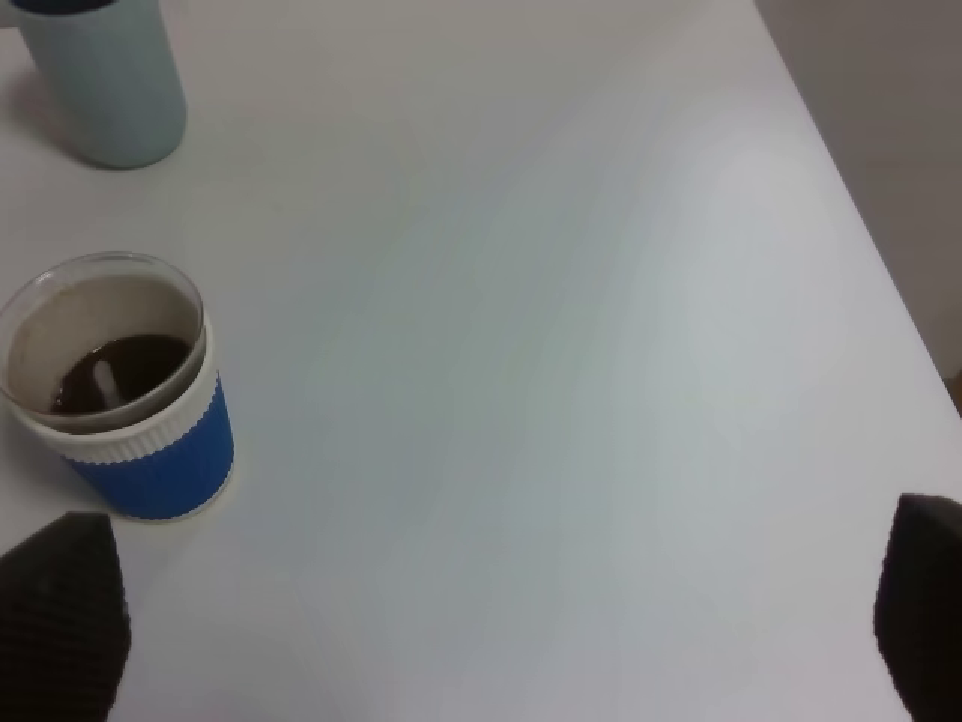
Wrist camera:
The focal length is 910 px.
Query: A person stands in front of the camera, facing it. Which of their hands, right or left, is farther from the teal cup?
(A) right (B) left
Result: (B) left
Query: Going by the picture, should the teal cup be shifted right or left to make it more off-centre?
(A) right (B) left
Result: (B) left
